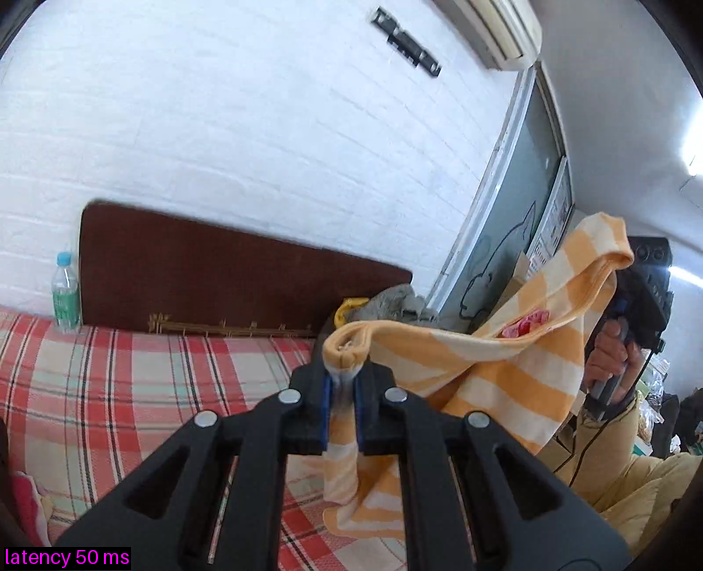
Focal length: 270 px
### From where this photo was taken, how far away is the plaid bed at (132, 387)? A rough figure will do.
~12 inches.

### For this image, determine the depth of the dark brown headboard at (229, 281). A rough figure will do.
~20 inches.

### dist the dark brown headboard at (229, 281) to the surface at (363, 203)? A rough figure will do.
~14 inches.

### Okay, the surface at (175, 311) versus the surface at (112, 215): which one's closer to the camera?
The surface at (112, 215).

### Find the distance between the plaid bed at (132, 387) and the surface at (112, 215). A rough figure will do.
~11 inches.

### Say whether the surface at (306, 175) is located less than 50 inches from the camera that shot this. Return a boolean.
True

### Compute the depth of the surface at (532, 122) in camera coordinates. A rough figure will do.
~33 inches.

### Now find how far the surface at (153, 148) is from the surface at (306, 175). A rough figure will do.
~12 inches.

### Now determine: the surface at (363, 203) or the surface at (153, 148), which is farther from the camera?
The surface at (363, 203).

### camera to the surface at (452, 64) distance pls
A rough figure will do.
~21 inches.

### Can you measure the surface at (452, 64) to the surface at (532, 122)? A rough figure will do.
~25 inches.

